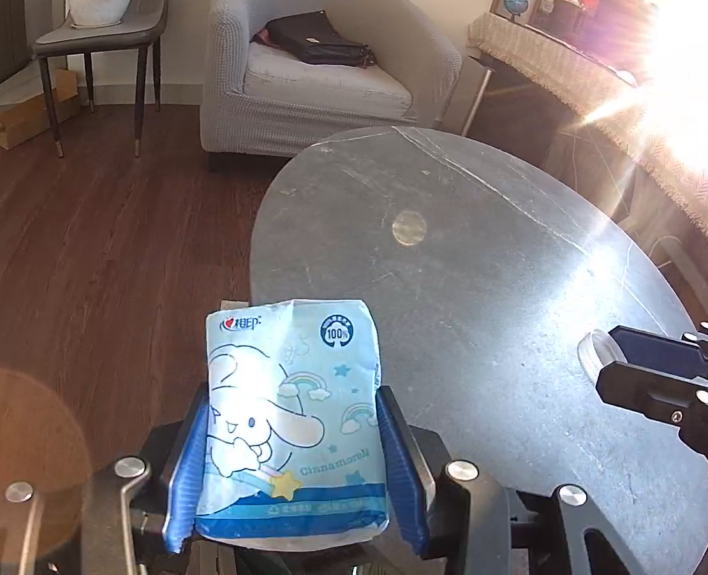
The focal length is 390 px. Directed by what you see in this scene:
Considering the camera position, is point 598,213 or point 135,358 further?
point 135,358

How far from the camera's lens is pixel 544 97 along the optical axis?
1409 mm

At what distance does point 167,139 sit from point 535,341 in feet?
4.51

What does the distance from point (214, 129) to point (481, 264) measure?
95.2cm

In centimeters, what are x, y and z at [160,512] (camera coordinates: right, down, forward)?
(-3.7, 4.6, 6.2)

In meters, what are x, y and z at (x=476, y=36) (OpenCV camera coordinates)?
(0.578, -1.088, 1.404)

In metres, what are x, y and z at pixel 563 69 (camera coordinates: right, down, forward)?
(0.721, -0.705, 1.013)

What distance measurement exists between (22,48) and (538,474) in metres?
3.00

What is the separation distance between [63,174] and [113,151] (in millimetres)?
205

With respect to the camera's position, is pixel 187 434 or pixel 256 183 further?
pixel 256 183

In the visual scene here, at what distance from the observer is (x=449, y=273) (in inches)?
9.65

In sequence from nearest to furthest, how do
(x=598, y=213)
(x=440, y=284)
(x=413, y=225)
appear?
1. (x=440, y=284)
2. (x=413, y=225)
3. (x=598, y=213)

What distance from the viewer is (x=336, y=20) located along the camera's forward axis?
1.18 metres

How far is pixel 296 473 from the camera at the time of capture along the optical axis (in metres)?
0.10

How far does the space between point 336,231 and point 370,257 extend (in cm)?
2.8

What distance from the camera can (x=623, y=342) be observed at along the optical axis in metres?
0.15

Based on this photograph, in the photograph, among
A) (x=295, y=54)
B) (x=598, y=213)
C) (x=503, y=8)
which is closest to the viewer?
(x=598, y=213)

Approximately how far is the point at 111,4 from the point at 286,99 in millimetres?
686

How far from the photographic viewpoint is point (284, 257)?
0.694ft

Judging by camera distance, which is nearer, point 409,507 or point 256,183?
point 409,507

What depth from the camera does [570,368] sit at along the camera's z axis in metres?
0.22

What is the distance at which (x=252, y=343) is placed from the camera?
4.58 inches

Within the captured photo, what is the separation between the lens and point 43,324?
2.063ft
